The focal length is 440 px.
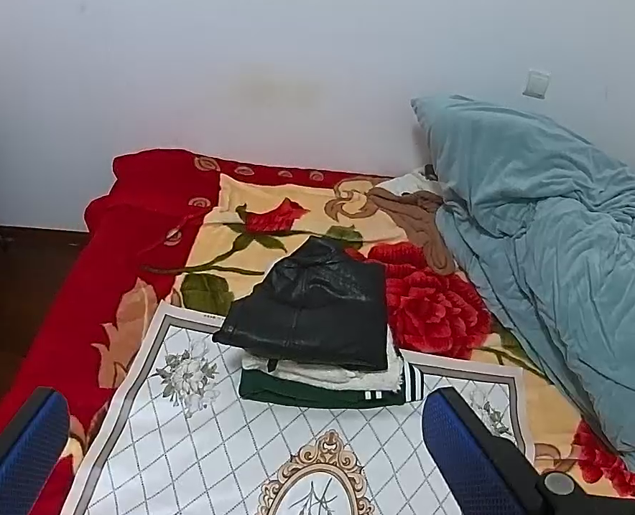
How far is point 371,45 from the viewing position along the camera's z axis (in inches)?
45.21

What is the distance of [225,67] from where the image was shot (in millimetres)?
1209

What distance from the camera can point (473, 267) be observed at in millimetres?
1097

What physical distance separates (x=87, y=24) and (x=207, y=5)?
39.9 cm

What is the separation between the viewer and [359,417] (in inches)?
32.17

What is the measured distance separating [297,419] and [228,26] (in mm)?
1050

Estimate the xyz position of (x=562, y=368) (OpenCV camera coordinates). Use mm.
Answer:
(576, 248, 879)

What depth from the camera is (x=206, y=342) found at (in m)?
0.919

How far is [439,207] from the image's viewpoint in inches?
47.34

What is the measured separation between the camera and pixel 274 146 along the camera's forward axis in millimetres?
1394

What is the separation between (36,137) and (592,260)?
1813mm

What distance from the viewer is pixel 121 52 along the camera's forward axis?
3.822 feet

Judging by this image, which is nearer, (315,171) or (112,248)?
(112,248)

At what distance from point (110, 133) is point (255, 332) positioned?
103.9cm

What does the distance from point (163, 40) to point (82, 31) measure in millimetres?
283

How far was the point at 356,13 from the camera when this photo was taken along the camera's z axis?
1.086 meters

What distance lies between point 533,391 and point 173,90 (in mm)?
1316

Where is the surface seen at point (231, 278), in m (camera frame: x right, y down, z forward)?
(-0.211, 0.052, 1.069)

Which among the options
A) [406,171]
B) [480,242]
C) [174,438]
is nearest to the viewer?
[174,438]

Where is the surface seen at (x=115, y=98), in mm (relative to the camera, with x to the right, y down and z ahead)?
(-651, -534, 1272)

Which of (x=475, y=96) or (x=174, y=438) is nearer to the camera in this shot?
(x=174, y=438)

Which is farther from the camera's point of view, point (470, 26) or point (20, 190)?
point (20, 190)

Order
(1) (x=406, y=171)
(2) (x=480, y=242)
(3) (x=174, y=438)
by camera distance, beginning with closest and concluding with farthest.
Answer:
(3) (x=174, y=438) < (2) (x=480, y=242) < (1) (x=406, y=171)
